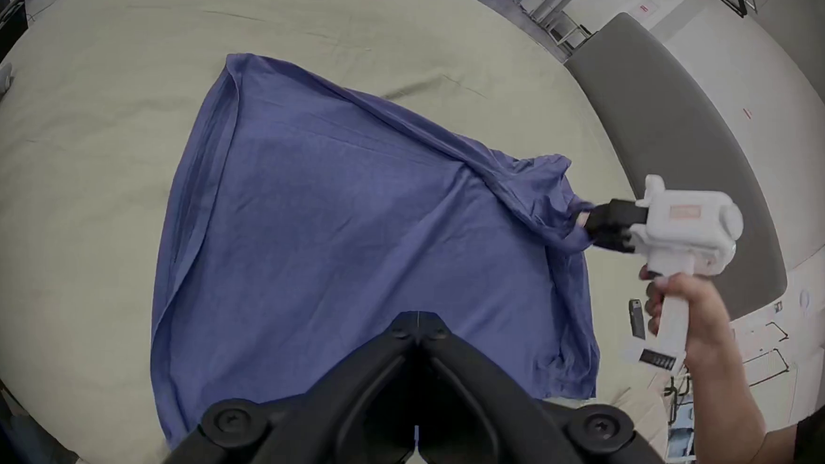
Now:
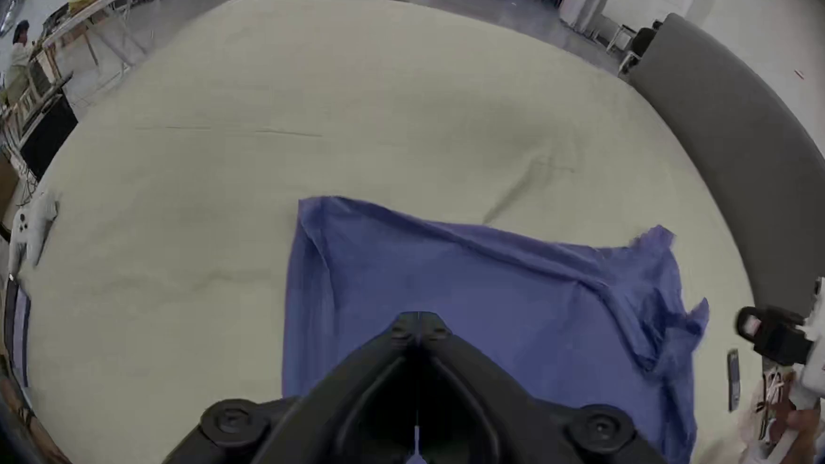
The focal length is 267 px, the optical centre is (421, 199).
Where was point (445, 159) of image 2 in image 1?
[360, 51]
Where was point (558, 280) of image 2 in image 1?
[444, 158]
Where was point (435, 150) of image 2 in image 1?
[354, 44]
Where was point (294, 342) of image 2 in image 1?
[194, 152]
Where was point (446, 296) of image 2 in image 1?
[336, 138]
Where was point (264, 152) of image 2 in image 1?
[209, 23]
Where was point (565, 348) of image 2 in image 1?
[445, 213]
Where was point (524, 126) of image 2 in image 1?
[441, 51]
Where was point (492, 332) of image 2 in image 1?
[373, 176]
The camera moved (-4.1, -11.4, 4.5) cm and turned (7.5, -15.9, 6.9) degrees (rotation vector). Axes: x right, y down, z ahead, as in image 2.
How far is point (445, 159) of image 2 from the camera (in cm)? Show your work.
Same point in image 1: (360, 51)
Lens distortion: too large to triangulate
Depth by eye ≈ 35.5 cm
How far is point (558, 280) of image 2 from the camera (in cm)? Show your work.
Same point in image 1: (444, 158)
Lens distortion: too large to triangulate
Depth by eye ≈ 28.0 cm
